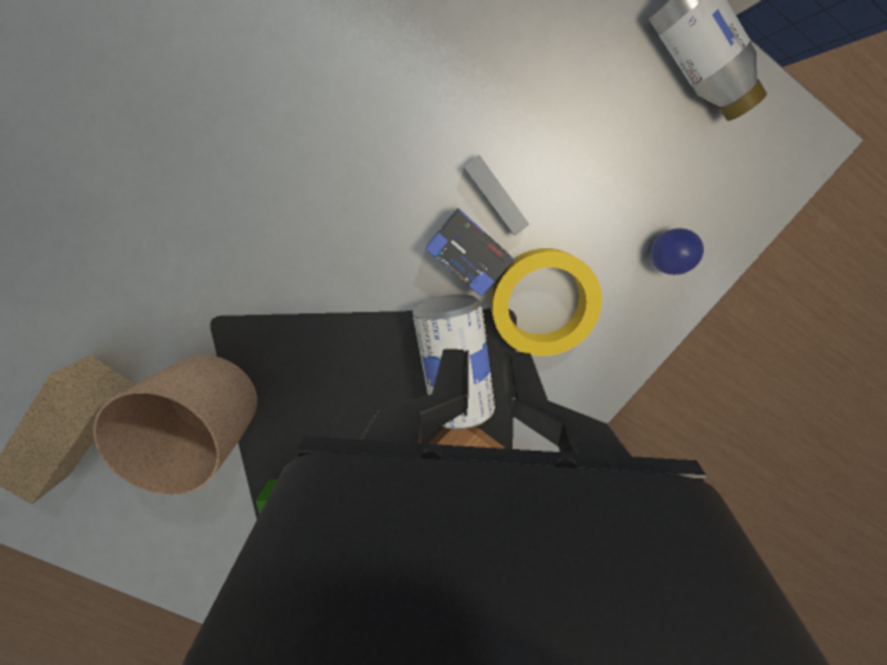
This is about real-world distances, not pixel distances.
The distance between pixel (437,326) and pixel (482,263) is 0.071 metres.
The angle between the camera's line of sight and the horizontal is 70°.
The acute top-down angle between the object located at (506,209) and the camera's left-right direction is 51°.
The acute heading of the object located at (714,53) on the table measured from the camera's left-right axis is 47°.
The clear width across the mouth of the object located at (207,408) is 0.108 metres.
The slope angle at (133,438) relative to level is 87°.
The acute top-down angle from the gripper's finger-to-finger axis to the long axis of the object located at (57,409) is 50°.
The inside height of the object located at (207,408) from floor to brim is 0.090 metres.
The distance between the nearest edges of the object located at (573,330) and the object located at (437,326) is 0.012 metres.
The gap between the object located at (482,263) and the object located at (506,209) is 0.016 metres.
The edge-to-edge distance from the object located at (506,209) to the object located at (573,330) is 0.021 metres.
